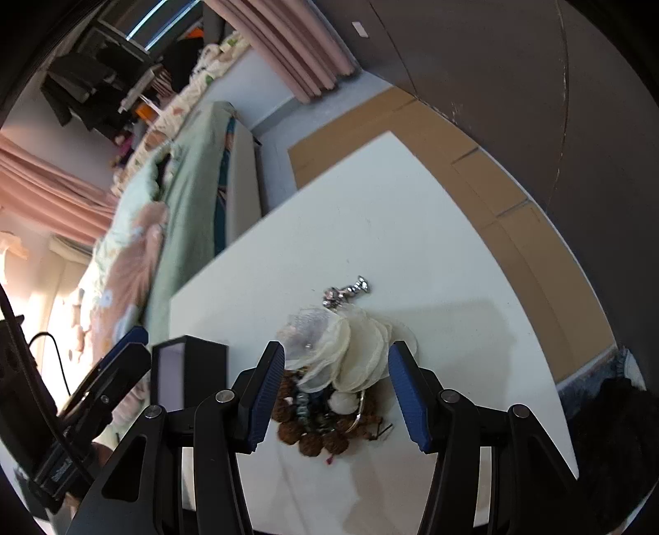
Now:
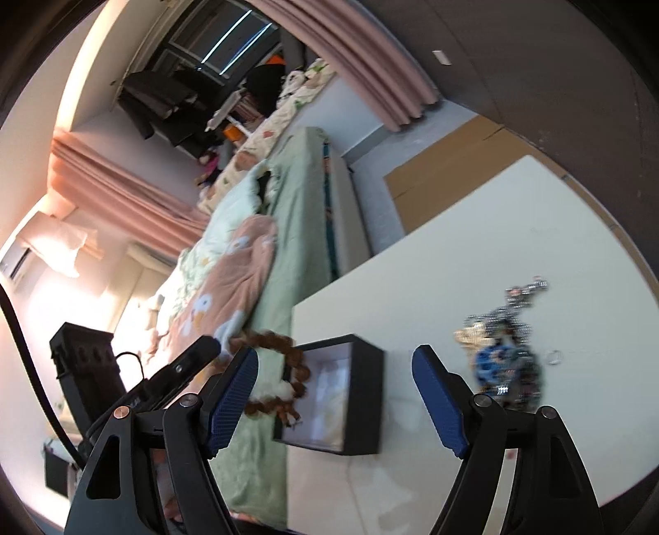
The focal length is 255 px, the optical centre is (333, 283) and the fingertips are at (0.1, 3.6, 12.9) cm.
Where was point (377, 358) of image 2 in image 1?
[221, 354]
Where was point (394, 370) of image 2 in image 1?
[236, 364]
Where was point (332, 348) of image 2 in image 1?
[172, 348]
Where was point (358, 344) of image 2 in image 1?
[190, 344]
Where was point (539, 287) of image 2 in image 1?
[359, 289]
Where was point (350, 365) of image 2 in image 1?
[186, 362]
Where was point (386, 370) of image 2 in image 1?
[228, 365]
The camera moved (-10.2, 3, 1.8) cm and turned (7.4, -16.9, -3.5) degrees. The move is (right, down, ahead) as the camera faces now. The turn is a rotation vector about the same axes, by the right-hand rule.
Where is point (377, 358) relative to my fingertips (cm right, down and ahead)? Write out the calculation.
Match in image 1: (221, 354)
Lens distortion: too large to triangulate
Depth by eye ≈ 25.0 cm
Right of the camera ≈ 4.5 cm
Down from the camera ≈ 7.7 cm
From the fingertips = (right, down, depth) - fingertips = (4.5, 7.7, 25.0) - (0.1, 3.6, 12.9) = (4.4, 4.1, 12.1) cm
Between the fingers? no
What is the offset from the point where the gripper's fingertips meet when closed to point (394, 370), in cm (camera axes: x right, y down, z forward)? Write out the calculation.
Match in image 1: (236, 364)
Lens distortion: too large to triangulate
Depth by eye ≈ 24.6 cm
Right of the camera ≈ 6.3 cm
Down from the camera ≈ 9.0 cm
From the fingertips = (right, down, depth) - fingertips = (6.3, 9.0, 24.6) - (0.1, 3.6, 12.9) = (6.2, 5.4, 11.7) cm
Between the fingers? no
